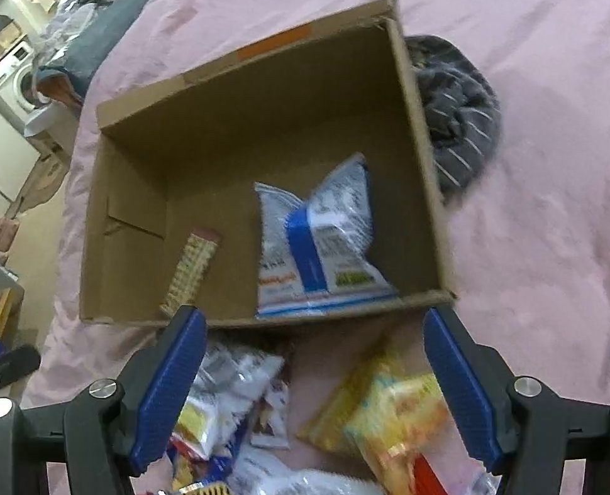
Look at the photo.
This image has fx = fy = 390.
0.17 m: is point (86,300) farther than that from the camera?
yes

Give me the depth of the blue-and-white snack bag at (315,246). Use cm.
27.2 cm

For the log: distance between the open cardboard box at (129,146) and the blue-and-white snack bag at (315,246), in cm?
22.3 cm

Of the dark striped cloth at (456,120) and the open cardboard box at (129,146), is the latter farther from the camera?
yes

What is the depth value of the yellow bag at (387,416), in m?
0.182 m

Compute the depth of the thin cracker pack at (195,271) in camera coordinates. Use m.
0.354 m

